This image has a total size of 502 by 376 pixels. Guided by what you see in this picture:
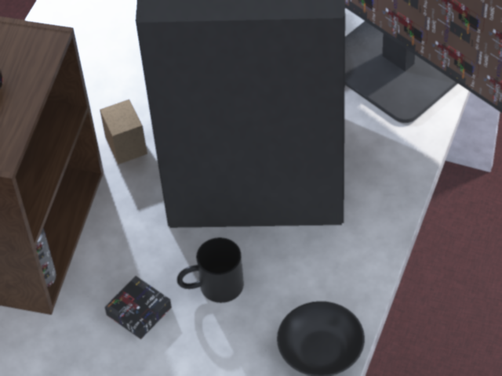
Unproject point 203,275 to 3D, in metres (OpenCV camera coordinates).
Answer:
(-0.075, 0.138, 2.346)

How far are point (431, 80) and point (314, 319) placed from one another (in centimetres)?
53.8

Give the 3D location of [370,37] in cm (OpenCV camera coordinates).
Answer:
(21.8, -27.5, 270.7)

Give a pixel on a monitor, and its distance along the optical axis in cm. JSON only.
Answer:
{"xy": [423, 52], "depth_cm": 255.3}

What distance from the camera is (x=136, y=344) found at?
2.355 meters

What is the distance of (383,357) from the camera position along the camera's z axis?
3.027m

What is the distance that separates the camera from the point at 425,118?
2.601m

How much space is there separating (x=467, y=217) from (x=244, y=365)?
41.08 inches

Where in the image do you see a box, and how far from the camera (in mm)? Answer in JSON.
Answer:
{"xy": [138, 307], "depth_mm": 2364}

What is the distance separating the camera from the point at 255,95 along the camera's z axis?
2.206 m

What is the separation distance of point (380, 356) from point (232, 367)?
0.768 meters

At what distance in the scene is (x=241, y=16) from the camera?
6.826ft

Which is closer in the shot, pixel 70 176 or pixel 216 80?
pixel 216 80

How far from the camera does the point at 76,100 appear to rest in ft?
7.868

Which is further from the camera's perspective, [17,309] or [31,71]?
[17,309]

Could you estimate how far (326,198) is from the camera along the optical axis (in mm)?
2414

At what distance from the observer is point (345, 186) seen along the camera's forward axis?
252.1cm

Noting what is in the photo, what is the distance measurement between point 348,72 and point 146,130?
377 millimetres

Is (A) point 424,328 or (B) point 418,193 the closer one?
(B) point 418,193
